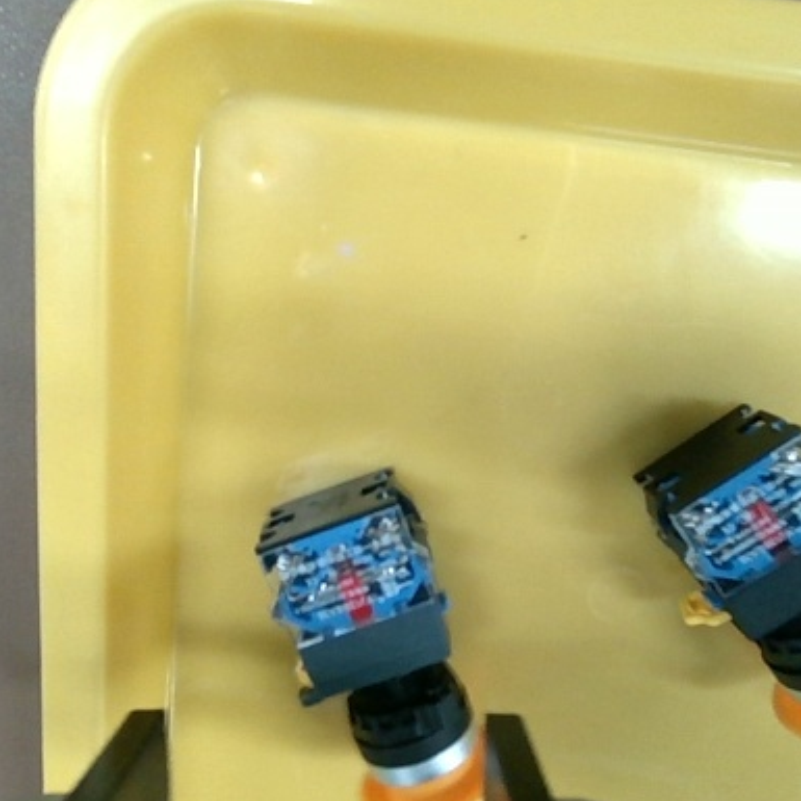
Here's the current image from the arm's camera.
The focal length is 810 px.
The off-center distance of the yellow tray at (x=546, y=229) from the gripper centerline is 0.048m right.
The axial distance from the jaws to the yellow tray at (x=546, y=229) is 0.032m.
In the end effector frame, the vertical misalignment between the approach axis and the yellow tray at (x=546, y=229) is 0.109m up.
